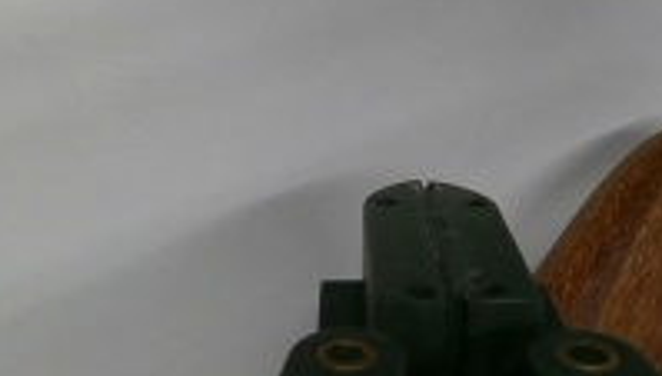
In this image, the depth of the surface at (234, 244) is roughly 12 cm.
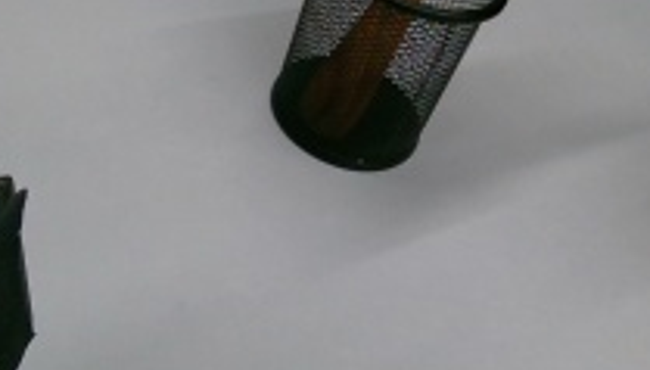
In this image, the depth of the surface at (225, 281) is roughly 28 cm.
